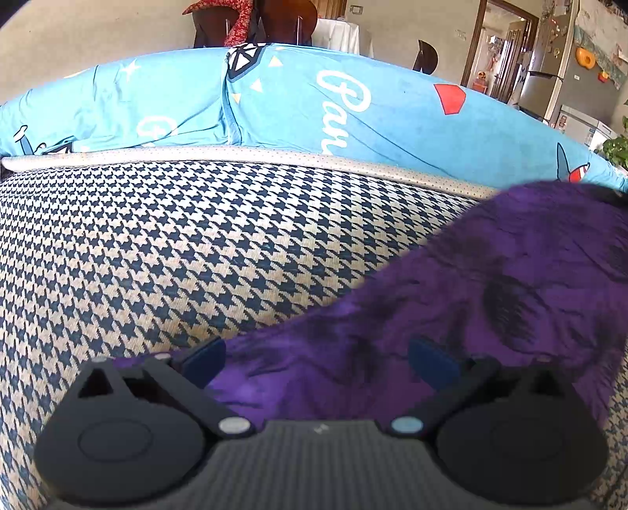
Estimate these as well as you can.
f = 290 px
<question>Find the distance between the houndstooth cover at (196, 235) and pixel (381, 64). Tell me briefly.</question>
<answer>It comes to 36.0 cm.</answer>
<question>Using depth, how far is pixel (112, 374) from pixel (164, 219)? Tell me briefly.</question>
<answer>I get 24.6 cm.</answer>
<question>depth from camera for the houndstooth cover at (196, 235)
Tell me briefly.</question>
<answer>The houndstooth cover at (196, 235) sits about 26.6 cm away.</answer>
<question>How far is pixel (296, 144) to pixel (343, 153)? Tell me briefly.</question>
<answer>approx 7.0 cm</answer>
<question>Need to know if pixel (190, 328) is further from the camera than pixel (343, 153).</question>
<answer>nope</answer>
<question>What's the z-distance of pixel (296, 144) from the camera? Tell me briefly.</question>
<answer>About 39.7 cm.</answer>
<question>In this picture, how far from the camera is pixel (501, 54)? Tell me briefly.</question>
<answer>Estimated at 266.2 cm.</answer>
